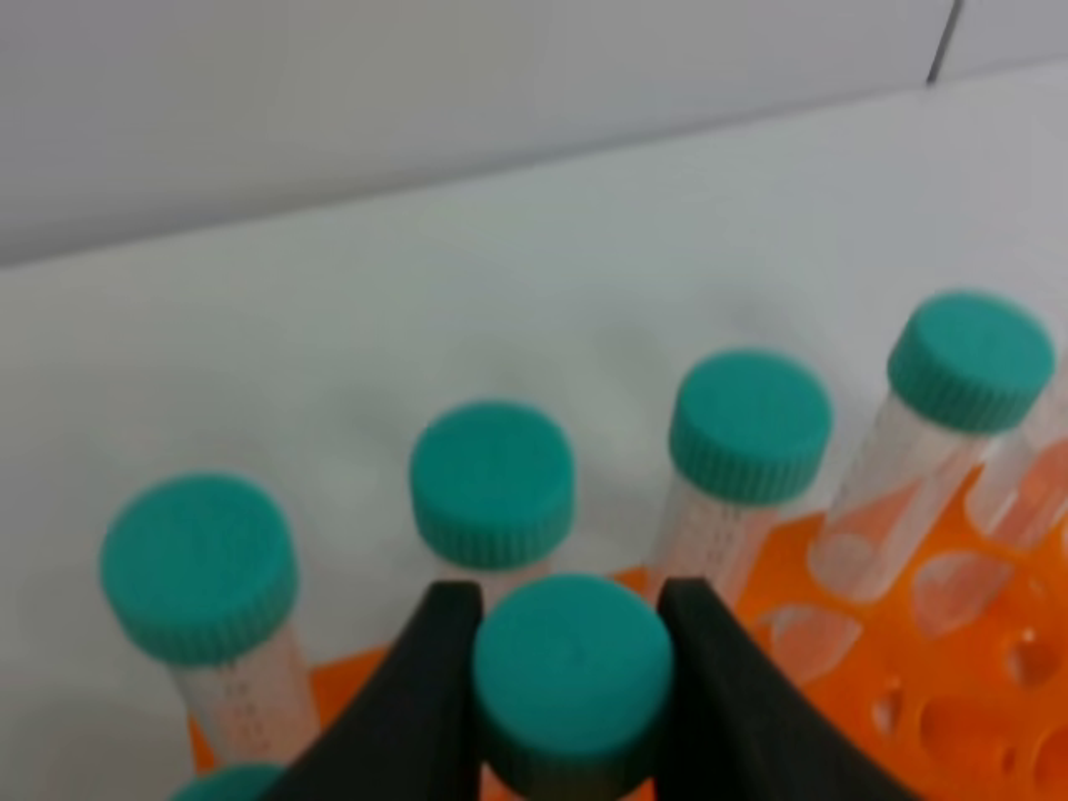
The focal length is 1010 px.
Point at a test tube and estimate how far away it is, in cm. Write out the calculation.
Position in the image: (571, 688)
Opposite edges: (474, 688), (673, 688)
Size in the image = 673 - 474 = 199 px
Physical size ≈ 1.9 cm
Depth = focal length × physical size / size in the image = 1010 × 1.9 / 199 = 9.6 cm
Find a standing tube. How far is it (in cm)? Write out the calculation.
Position in the image: (493, 484)
Opposite edges: (422, 538), (570, 447)
Size in the image = √((570 - 422)² + (538 - 447)²) = 174 px
Physical size ≈ 2.2 cm
Depth = focal length × physical size / size in the image = 1010 × 2.2 / 174 = 12.8 cm
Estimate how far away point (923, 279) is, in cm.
34.8
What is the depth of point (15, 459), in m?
0.275
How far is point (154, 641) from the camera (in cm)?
11.5
